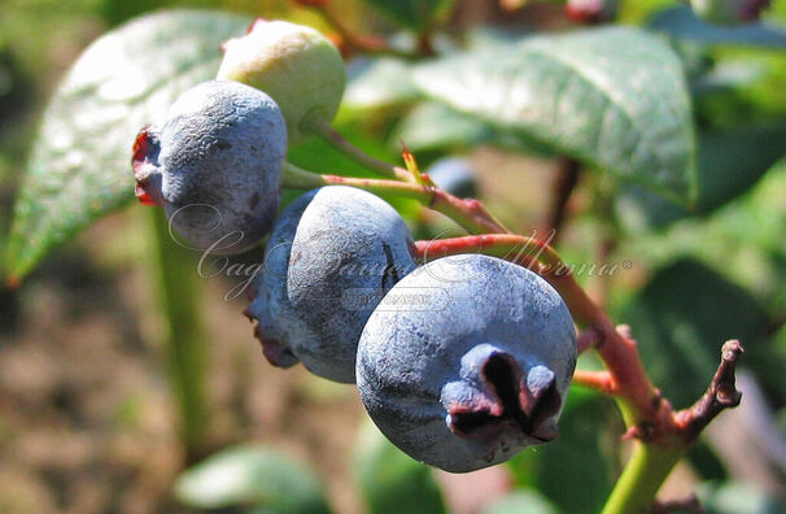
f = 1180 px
The estimated width of the blueberry near column 468, row 361 is 15 millimeters.
Tip to tip, the unripe green berry near column 288, row 70 measures about 11 millimeters.
Based on the photo, the length of the berry cluster near column 358, row 268 is estimated at 38 millimeters.
